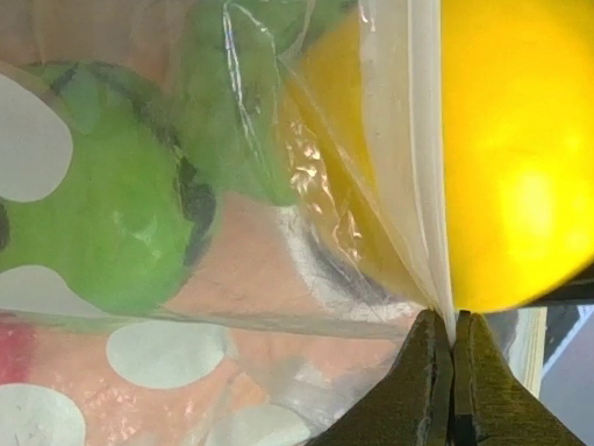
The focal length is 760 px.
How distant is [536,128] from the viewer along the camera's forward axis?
0.134 metres

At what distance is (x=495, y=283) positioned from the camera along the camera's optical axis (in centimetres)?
14.7

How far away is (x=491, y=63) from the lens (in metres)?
0.134

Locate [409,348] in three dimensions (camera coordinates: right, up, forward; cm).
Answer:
(1.8, -2.0, 11.9)

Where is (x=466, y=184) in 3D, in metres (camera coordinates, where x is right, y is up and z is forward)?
(0.032, 0.007, 0.138)

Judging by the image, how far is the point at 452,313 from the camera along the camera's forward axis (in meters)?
0.133

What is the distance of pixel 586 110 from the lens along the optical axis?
0.136 m

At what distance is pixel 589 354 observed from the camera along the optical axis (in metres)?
0.706

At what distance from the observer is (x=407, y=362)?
0.366ft

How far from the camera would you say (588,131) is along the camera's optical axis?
0.136 m

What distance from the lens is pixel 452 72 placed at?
0.136 meters
